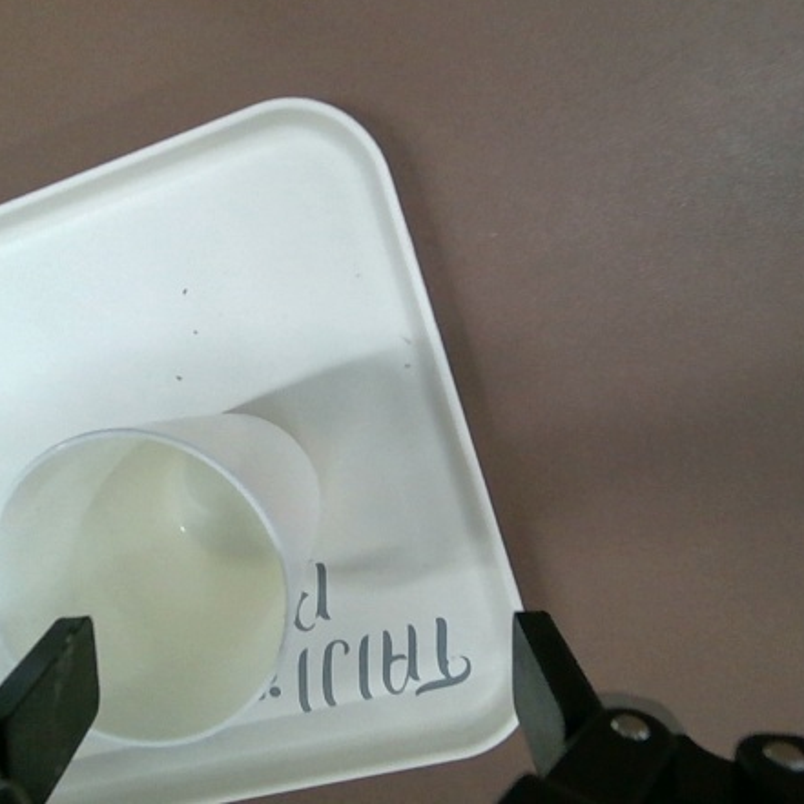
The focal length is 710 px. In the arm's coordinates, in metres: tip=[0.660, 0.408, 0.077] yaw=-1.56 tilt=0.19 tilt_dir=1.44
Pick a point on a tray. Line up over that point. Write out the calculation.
Tray: pixel (223, 270)
Going straight down, the gripper lands at: (358, 525)
Offset right in the picture ≈ -0.044 m
Offset up in the picture ≈ 0.086 m
Picture right, in the arm's axes = (cos(yaw), sin(yaw)) = (cos(-1.56), sin(-1.56)) = (0.011, -1.000)
Picture up, in the arm's axes = (-sin(yaw), cos(yaw)) = (1.000, 0.011)
Move = offset right × picture right + offset up × picture up = -0.044 × (0.011, -1.000) + 0.086 × (1.000, 0.011) = (0.086, 0.045) m
Goal = tip + move = (0.660, 0.408) + (0.086, 0.045) = (0.746, 0.453) m
Length of the move = √(0.086² + 0.045²) = 0.097 m
Lined up before moving (within 0.02 m)? 0.097 ≥ 0.02, so no
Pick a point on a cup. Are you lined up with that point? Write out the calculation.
Cup: pixel (166, 531)
Going straight down, the gripper lands at: (358, 525)
Offset right in the picture ≈ -0.065 m
Offset up in the picture ≈ -0.002 m
Picture right, in the arm's axes = (cos(yaw), sin(yaw)) = (cos(-1.56), sin(-1.56)) = (0.011, -1.000)
Picture up, in the arm's axes = (-sin(yaw), cos(yaw)) = (1.000, 0.011)
Move = offset right × picture right + offset up × picture up = -0.065 × (0.011, -1.000) + (-0.002) × (1.000, 0.011) = (-0.003, 0.065) m
Goal = tip + move = (0.660, 0.408) + (-0.003, 0.065) = (0.657, 0.473) m
Length of the move = √((-0.003)² + 0.065²) = 0.065 m
Lined up (within 0.02 m)? 0.065 ≥ 0.02, so no
